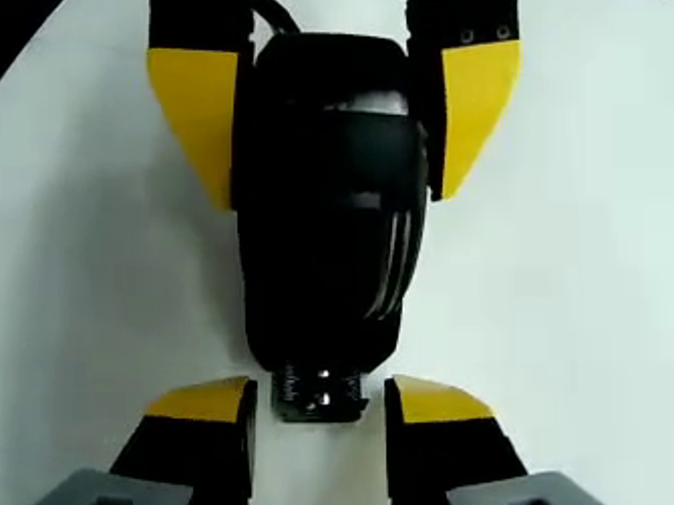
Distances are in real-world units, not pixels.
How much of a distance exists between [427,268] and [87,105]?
0.630 feet

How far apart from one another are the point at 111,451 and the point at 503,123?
0.752 feet

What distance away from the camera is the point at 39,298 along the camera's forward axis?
0.14 meters

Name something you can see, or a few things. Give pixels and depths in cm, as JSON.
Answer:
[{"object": "case", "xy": [330, 190], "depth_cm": 8.9}]

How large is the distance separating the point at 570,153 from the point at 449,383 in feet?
0.47

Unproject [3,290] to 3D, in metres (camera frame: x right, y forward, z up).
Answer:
(-0.136, 0.137, -0.022)

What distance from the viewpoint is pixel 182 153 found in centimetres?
18.1

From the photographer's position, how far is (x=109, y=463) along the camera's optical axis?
0.11 metres

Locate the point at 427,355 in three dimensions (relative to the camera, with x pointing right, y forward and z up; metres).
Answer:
(0.032, 0.145, -0.036)

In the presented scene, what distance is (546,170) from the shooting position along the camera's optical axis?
7.64 inches

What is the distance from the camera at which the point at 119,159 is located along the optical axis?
17.6cm

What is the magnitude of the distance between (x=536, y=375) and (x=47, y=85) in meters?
0.29

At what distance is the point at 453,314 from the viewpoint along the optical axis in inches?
6.02

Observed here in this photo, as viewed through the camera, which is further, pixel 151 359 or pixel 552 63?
pixel 552 63

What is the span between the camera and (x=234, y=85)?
8.7 cm

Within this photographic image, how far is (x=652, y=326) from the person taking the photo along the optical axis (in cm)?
15.4

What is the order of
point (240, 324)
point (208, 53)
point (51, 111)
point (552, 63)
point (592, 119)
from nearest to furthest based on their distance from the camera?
point (208, 53)
point (240, 324)
point (51, 111)
point (592, 119)
point (552, 63)

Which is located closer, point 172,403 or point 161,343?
point 172,403
